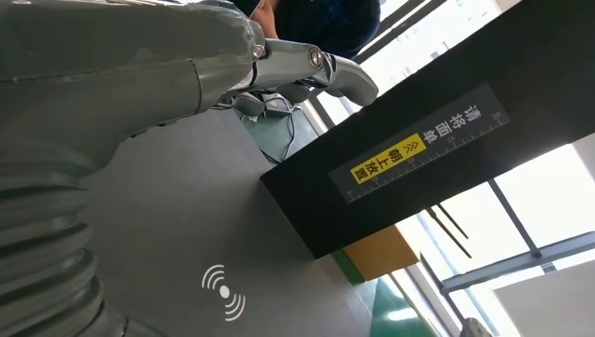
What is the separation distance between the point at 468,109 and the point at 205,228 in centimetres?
32.1

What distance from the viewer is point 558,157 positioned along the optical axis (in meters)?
2.377

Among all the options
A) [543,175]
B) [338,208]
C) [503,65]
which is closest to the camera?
[503,65]

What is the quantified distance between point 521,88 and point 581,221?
3.093 m

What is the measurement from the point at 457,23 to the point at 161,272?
3112 mm

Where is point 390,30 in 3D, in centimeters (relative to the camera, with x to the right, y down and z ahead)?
(85.1, -130.6, 278.9)

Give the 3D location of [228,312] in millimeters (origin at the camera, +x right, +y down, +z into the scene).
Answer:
(-69, 138, 296)

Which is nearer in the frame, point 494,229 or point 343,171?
point 343,171

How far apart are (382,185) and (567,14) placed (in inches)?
9.92

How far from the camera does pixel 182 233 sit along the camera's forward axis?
0.300 meters

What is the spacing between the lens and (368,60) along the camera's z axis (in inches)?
116.54

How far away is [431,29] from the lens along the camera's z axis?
269.5 cm

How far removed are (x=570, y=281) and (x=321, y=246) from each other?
103.16 inches

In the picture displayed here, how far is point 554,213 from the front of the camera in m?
2.537

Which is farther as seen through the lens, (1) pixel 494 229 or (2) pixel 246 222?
(1) pixel 494 229

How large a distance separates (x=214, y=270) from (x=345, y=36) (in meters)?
0.920

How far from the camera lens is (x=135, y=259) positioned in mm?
248

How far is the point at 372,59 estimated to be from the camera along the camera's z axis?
2943 millimetres

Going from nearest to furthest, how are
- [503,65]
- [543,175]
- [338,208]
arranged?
[503,65] < [338,208] < [543,175]

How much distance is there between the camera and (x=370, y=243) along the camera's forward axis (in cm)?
59.9

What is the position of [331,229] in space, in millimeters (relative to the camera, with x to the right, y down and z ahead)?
(48, 85, 441)

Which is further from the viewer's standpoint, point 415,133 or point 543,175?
point 543,175

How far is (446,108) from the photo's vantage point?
0.346 meters
